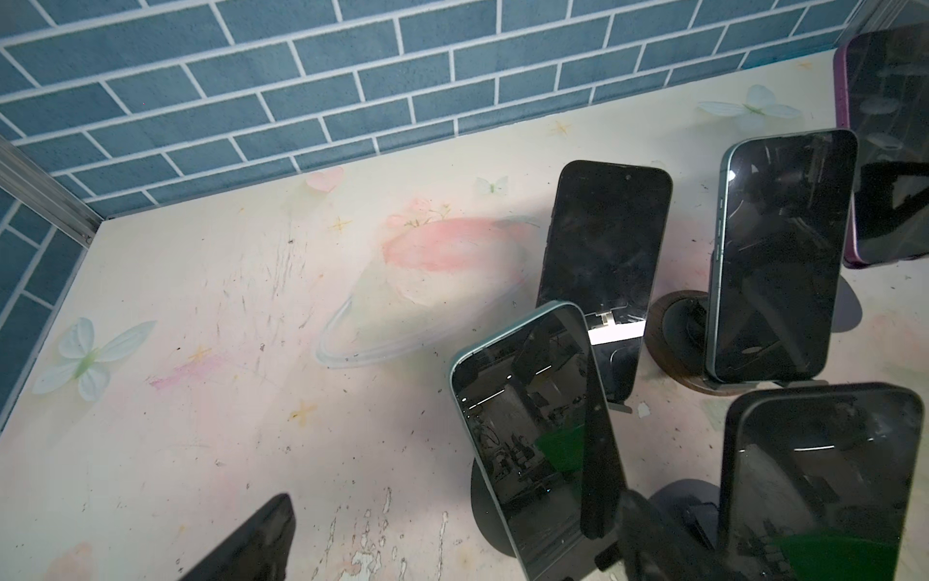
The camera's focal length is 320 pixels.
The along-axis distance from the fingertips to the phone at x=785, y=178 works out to 5.9 in.
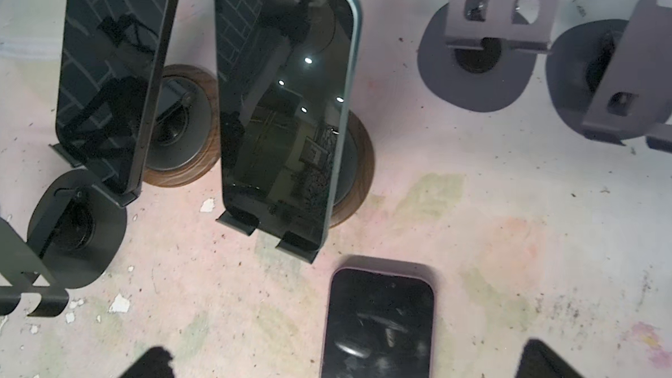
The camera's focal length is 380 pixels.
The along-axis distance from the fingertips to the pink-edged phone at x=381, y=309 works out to 4.7 in.
